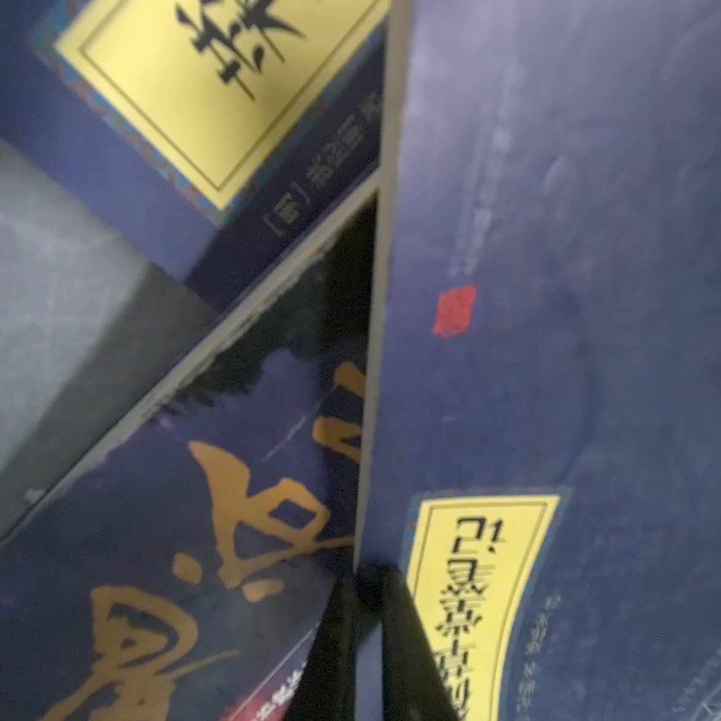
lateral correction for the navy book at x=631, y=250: Right by 3.8 cm
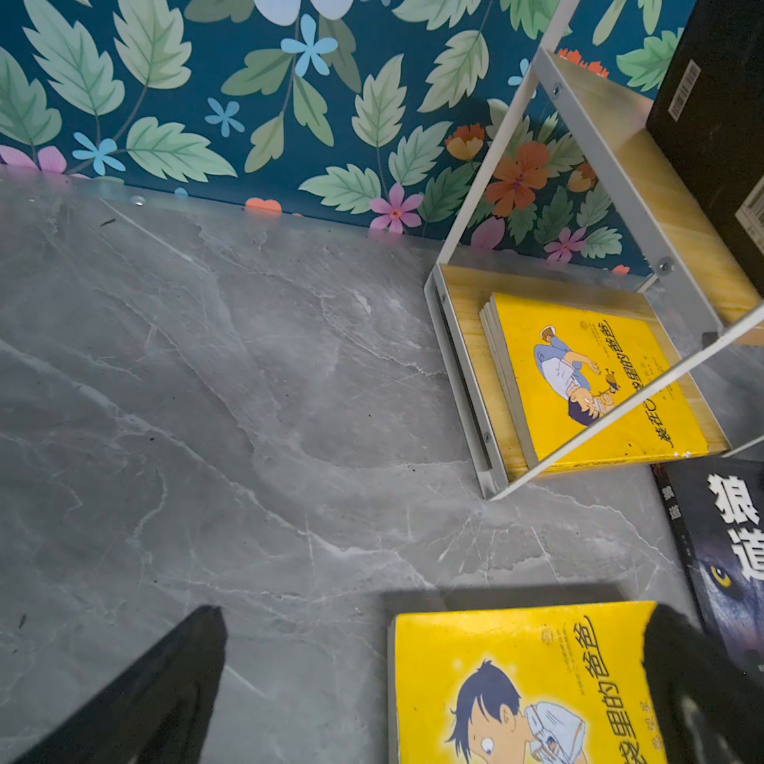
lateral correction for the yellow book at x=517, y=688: Right by 5.1 cm
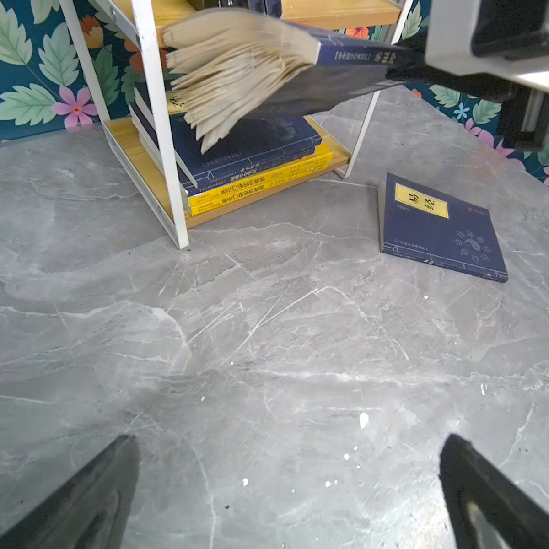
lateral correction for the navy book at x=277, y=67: Left by 0.4 cm
